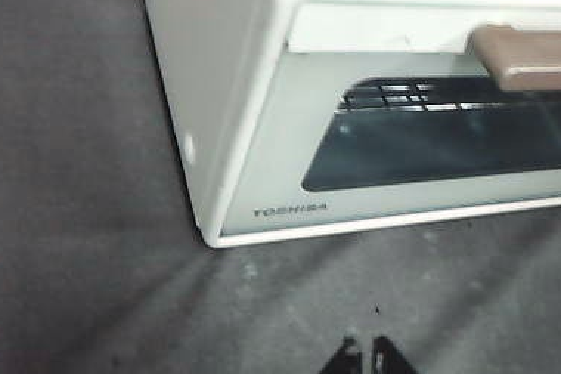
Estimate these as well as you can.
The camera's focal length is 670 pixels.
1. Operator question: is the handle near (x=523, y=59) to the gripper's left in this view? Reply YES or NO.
NO.
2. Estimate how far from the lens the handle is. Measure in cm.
24.8 centimetres.
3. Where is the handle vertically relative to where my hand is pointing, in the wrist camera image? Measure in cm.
Up by 3.2 centimetres.
